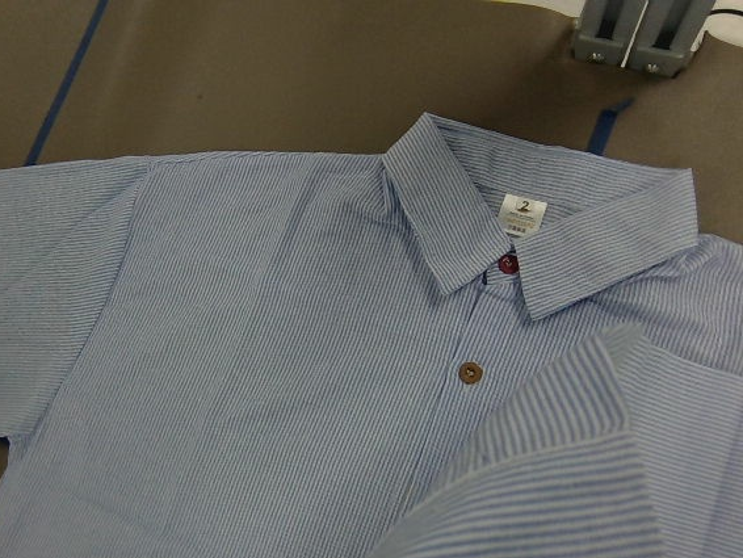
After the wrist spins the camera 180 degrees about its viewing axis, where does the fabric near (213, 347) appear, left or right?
right

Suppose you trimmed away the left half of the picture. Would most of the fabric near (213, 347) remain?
no

